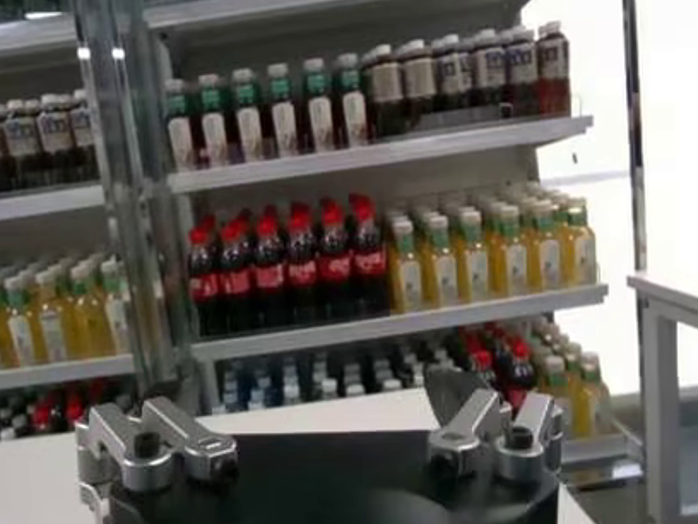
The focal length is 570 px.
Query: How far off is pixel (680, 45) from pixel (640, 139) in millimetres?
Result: 683
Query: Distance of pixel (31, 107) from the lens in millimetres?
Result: 1141
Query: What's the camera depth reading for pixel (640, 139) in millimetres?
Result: 1117
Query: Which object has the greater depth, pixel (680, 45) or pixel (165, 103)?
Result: pixel (680, 45)
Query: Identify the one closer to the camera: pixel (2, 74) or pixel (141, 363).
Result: pixel (141, 363)
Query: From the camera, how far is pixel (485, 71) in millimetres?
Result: 1192
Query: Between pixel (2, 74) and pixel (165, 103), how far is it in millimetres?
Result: 523
